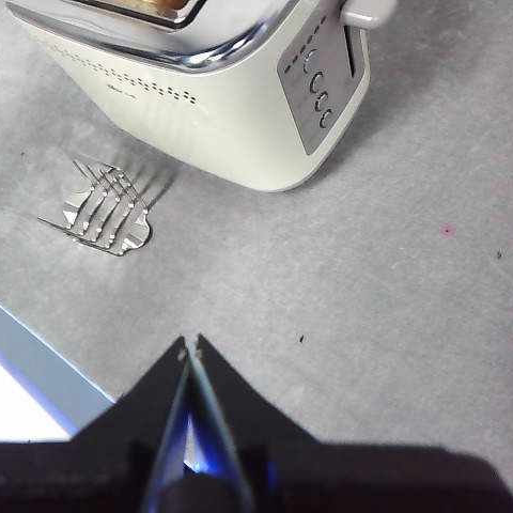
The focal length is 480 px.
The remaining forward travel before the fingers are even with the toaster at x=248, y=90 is 0.197 metres.
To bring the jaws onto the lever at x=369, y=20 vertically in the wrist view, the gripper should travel 0.098 metres up.
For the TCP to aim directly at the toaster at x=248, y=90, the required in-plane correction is 0.033 metres right and 0.060 metres up.
